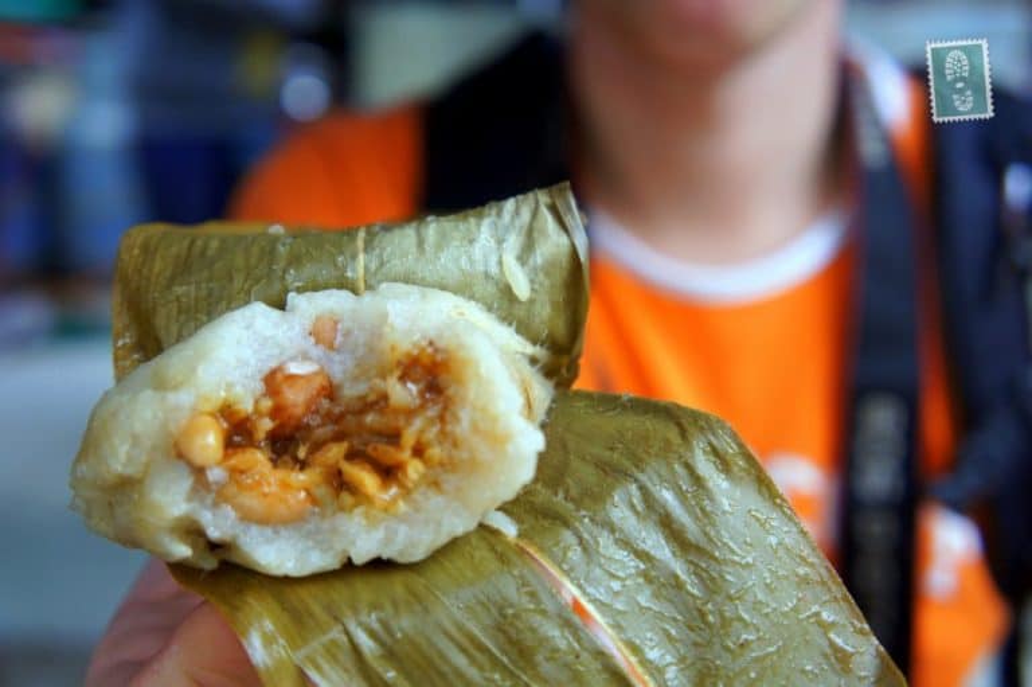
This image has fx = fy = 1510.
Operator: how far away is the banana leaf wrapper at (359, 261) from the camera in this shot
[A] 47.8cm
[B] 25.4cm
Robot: B
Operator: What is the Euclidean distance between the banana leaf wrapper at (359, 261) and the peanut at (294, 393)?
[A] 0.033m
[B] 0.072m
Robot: A
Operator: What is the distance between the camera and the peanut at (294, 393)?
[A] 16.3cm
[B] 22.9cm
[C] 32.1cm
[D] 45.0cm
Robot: B
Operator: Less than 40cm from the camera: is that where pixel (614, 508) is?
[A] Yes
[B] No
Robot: A
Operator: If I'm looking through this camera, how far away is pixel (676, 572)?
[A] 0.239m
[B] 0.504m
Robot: A
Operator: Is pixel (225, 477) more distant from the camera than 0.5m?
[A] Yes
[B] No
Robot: B
